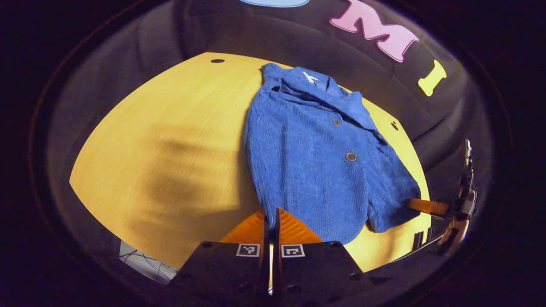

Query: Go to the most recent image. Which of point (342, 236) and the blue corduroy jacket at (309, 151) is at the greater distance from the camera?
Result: the blue corduroy jacket at (309, 151)
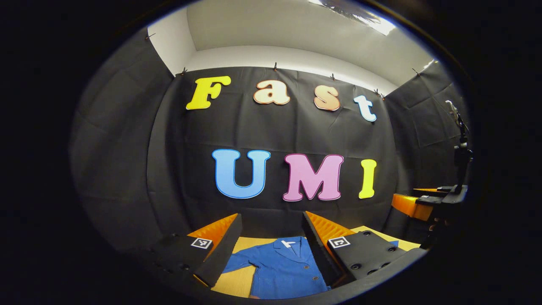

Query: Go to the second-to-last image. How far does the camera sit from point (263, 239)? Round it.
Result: ~3 inches
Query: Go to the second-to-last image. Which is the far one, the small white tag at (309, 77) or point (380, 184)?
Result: the small white tag at (309, 77)
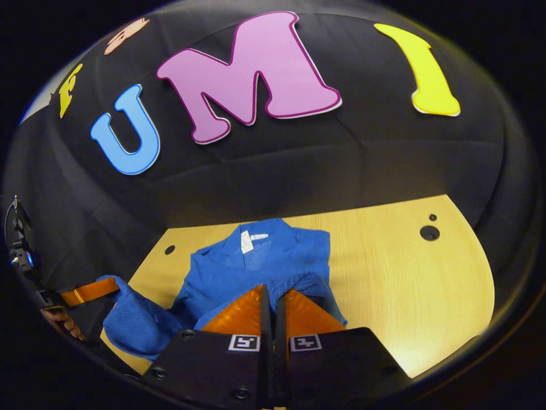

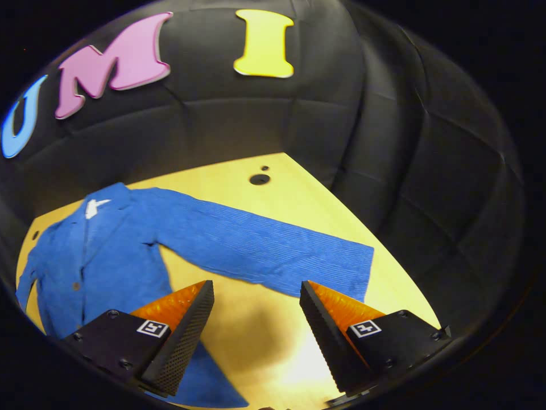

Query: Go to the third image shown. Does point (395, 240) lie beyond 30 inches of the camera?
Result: no
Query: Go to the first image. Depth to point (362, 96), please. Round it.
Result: ~23 inches
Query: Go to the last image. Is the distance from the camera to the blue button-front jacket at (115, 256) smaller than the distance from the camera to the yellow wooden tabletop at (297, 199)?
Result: yes
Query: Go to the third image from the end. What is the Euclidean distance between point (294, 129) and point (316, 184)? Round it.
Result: ~15 inches
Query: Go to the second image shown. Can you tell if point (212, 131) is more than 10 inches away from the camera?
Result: yes
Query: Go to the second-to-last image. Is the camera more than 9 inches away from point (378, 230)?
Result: yes
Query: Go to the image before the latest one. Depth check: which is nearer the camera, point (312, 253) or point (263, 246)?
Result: point (312, 253)
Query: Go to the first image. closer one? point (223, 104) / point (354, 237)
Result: point (354, 237)
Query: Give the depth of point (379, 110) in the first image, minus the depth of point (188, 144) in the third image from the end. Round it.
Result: -7 inches
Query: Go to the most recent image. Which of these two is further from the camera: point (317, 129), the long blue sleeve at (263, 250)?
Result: point (317, 129)
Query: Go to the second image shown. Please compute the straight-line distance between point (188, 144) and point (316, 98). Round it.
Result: ~36 inches
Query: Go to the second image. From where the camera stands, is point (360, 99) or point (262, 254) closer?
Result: point (262, 254)
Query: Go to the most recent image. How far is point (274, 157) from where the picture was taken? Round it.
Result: ~22 inches
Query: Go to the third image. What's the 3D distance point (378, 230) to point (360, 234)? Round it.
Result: ~2 inches
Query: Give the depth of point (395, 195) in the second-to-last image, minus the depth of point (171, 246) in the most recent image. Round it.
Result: 6 inches
